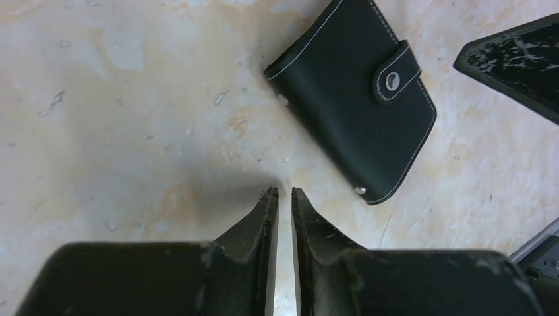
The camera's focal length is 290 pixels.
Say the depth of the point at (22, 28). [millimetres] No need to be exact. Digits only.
97
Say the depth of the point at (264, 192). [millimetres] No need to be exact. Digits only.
151
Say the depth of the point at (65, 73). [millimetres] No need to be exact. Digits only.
104
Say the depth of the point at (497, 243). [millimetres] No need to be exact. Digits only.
294
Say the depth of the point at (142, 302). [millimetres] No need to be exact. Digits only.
29
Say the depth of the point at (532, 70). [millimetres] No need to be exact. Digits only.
118
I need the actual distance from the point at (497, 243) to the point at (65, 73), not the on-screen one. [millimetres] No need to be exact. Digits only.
378
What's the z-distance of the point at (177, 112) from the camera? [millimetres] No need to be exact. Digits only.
124
